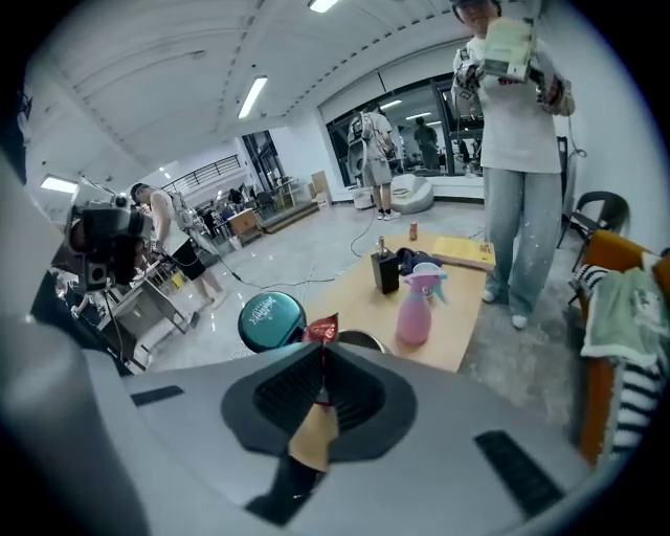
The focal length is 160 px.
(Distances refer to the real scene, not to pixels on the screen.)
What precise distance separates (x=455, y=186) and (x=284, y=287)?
2954 millimetres

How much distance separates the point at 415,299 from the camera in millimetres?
277

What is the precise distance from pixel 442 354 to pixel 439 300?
0.17 meters

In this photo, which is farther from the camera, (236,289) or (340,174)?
(340,174)

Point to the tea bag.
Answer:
(320, 333)

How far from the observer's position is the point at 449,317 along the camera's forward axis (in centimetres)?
35.1

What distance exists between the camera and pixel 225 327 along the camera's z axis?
1348 mm

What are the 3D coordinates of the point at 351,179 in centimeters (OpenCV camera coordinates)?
(57.7, -220.5, 365.8)

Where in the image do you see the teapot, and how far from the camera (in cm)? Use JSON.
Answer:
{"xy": [360, 340], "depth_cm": 19.9}

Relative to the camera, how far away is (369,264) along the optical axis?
26.46 inches

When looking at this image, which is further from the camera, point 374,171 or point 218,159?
point 218,159

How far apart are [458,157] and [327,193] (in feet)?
10.16

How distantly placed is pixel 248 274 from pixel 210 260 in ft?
6.51

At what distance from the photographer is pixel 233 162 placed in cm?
393.1

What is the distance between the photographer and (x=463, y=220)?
5.268 feet

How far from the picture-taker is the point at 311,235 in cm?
266.9

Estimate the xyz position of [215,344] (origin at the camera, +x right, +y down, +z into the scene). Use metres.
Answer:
(-1.037, 0.716, 1.182)

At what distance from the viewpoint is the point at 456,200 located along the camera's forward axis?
6.843 feet
